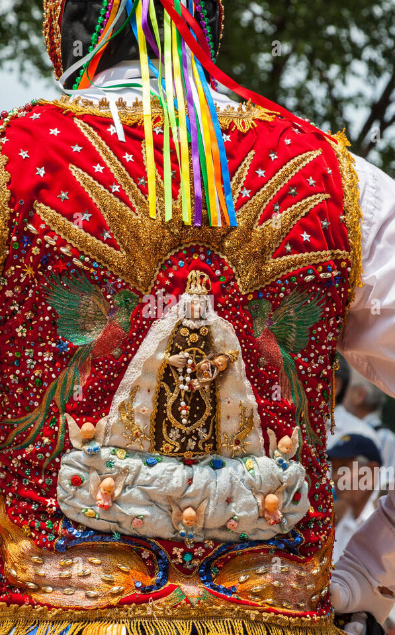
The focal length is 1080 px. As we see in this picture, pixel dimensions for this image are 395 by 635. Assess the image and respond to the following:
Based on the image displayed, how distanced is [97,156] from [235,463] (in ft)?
2.16

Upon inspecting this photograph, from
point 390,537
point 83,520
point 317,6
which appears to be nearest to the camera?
point 83,520

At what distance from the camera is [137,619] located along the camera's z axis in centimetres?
202

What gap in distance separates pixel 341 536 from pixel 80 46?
3.36 m

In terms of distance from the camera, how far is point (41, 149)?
2.10m

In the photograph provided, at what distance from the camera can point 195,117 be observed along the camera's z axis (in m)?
2.22

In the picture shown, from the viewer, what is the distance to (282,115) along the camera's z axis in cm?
236

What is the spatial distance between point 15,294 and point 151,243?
0.92 feet

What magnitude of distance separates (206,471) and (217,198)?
535 millimetres

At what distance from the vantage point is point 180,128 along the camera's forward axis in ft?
7.20

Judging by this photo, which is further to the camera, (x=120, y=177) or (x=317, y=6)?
(x=317, y=6)

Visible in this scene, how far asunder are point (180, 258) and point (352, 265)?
373mm

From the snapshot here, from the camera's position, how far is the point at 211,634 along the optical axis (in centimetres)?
203

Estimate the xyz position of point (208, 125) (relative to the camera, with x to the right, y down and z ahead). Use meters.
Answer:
(0.02, -0.39, 2.22)

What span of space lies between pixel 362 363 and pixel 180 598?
2.30ft

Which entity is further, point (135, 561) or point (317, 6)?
point (317, 6)

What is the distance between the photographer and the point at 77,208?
2.08 m

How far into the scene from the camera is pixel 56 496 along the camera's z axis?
2.05 m

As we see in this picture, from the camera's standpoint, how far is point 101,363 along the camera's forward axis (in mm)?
2064

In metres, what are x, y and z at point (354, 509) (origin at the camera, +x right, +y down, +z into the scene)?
(0.77, 0.95, 5.33)

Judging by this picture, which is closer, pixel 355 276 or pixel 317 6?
pixel 355 276

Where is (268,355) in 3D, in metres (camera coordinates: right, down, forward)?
(0.14, 0.08, 2.16)

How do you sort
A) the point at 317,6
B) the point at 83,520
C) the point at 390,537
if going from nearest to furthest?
1. the point at 83,520
2. the point at 390,537
3. the point at 317,6
